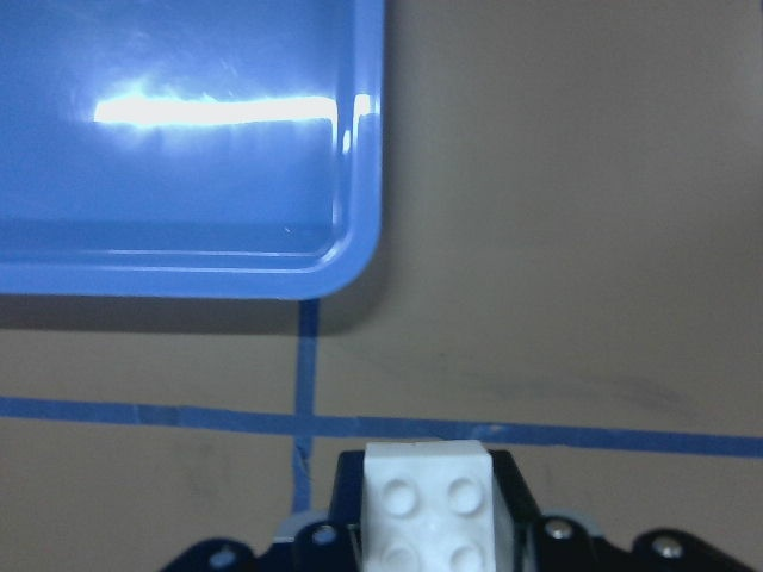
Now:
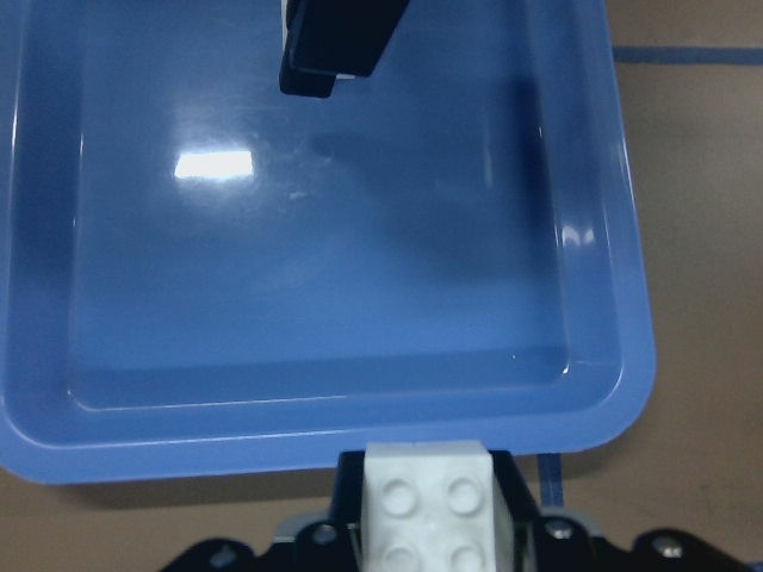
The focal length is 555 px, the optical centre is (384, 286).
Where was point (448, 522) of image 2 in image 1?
moved
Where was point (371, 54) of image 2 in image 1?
moved
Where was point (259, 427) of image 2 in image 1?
[50, 264]
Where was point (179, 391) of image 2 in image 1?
[11, 241]
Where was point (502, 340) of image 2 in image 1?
[281, 216]
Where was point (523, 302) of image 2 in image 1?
[305, 184]
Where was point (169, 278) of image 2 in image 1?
[12, 149]
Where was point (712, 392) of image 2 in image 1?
[465, 274]
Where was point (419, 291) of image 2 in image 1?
[215, 170]
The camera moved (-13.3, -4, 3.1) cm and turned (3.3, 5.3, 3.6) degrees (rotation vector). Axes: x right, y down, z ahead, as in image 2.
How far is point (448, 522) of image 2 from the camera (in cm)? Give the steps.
Match in image 1: it moved, so can't triangulate
Depth ≈ 12.5 cm
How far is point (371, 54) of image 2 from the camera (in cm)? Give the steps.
Match in image 1: it moved, so can't triangulate
Depth ≈ 17.4 cm
